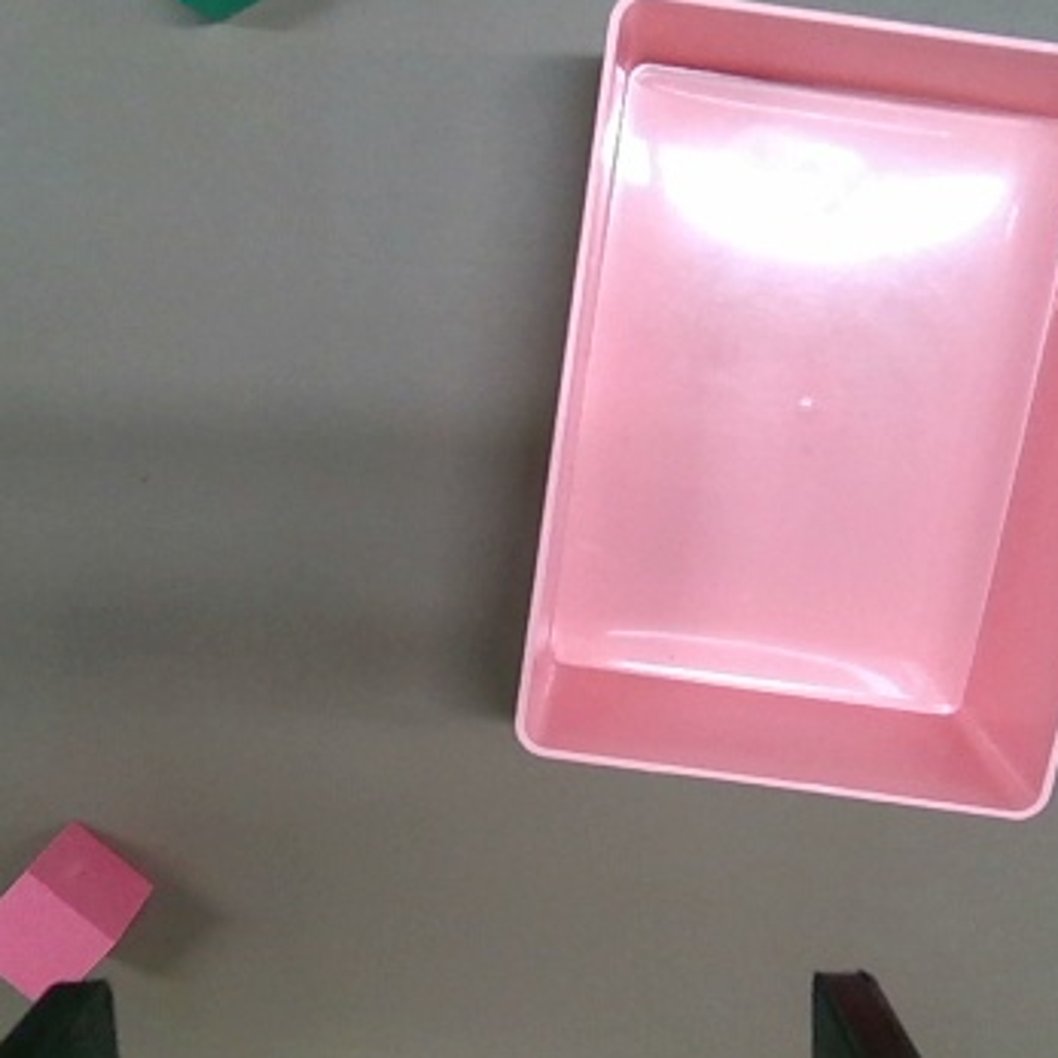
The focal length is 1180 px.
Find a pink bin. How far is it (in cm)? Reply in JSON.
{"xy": [885, 251], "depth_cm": 56.7}
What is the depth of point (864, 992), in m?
0.137
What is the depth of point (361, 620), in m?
0.627
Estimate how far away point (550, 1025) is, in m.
0.681
